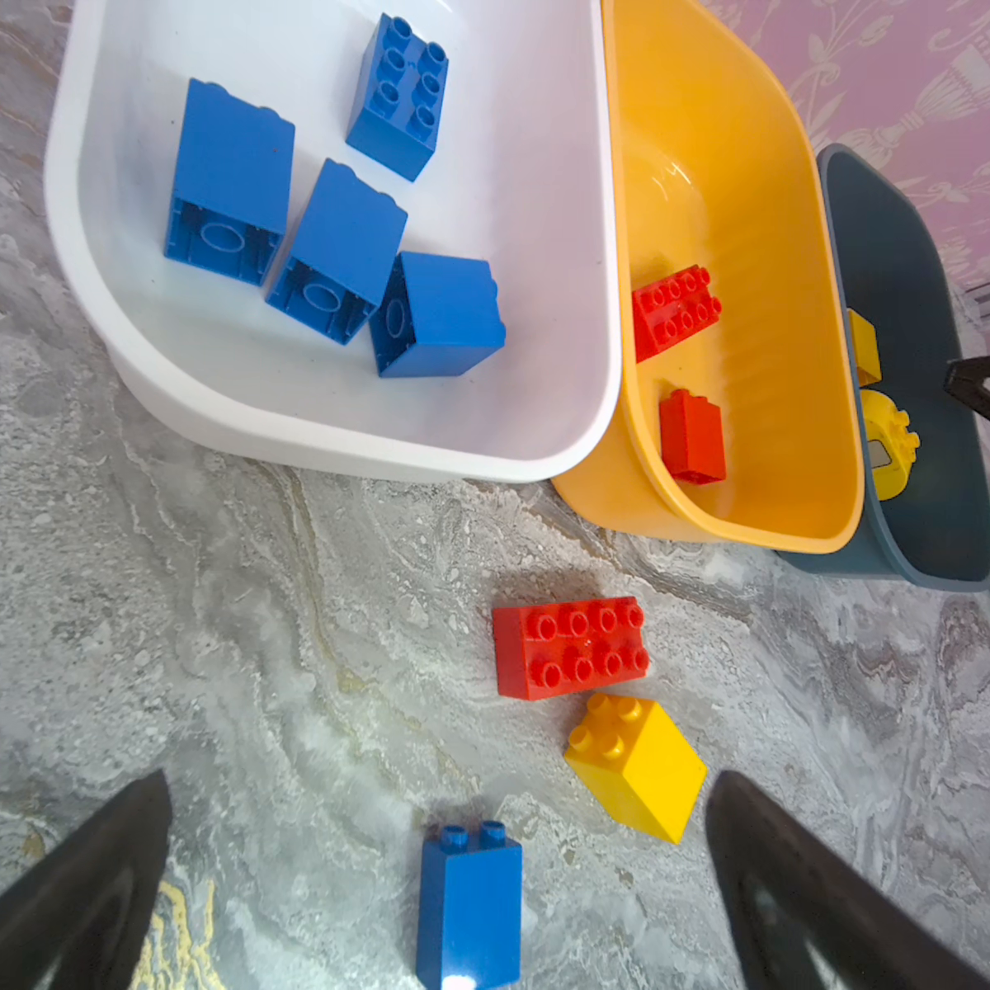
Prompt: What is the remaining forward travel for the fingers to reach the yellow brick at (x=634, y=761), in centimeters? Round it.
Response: 8 cm

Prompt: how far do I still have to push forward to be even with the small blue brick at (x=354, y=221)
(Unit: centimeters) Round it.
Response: 14 cm

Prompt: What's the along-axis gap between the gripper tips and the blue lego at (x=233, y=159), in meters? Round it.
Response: 0.13 m

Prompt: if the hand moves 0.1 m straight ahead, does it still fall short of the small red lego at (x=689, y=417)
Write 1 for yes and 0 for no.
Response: 1

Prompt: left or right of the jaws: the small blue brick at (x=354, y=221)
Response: Left

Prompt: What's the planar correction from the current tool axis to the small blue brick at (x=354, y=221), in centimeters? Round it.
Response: 3 cm left, 8 cm up

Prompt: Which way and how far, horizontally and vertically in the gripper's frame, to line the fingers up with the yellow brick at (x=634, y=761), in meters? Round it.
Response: 0.07 m right, 0.09 m down

